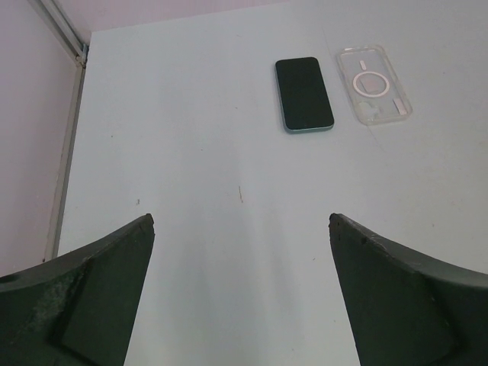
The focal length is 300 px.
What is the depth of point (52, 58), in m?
0.515
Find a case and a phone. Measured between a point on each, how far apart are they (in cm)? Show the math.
Case: at (378, 98), depth ≈ 44.9 cm
Phone: at (307, 112), depth ≈ 43.7 cm
Difference across the image ≈ 11.3 cm
Depth difference = 44.9 - 43.7 = 1.2 cm
Total distance = √(difference across the image² + depth difference²) = √(11.3² + 1.2²) = 11.4 cm
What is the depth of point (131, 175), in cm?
42.3
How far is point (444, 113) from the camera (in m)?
0.428
